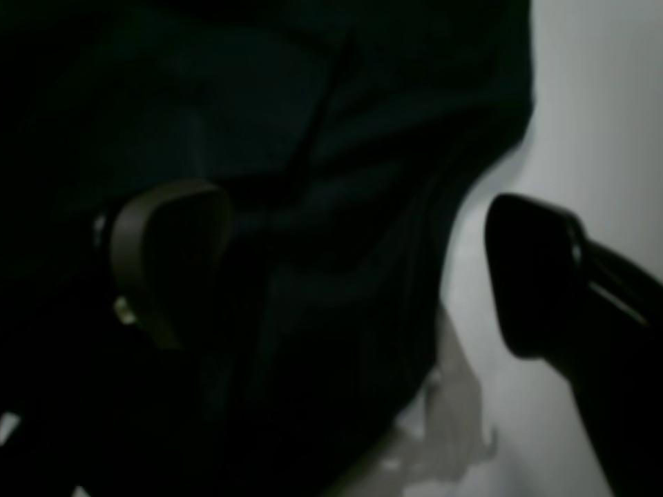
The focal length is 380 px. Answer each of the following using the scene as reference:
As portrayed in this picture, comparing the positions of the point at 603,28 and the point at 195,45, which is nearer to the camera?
the point at 195,45

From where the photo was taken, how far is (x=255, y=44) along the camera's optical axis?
0.622 ft

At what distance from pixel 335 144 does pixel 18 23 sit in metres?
0.14

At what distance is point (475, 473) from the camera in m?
0.22

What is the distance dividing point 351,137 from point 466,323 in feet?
0.40

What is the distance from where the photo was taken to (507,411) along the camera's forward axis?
8.78 inches

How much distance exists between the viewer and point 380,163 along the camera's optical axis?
202 mm

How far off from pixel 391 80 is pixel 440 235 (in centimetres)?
8.9

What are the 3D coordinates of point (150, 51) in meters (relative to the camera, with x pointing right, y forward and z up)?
(-0.083, 0.177, 0.091)

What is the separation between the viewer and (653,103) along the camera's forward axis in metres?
0.26

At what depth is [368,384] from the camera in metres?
0.20

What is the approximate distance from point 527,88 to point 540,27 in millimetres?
47

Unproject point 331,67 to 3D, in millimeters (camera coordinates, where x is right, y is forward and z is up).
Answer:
(0, 199, 95)

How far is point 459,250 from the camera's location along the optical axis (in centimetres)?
21.6

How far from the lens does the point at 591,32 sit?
0.25 metres

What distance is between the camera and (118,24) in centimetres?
17.4

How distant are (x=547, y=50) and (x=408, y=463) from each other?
26.7cm

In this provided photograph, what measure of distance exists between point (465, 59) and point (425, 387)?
0.628 ft

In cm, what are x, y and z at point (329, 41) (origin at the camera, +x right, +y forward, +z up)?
(-0.1, 19.9, 10.9)

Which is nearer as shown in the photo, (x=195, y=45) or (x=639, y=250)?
(x=195, y=45)
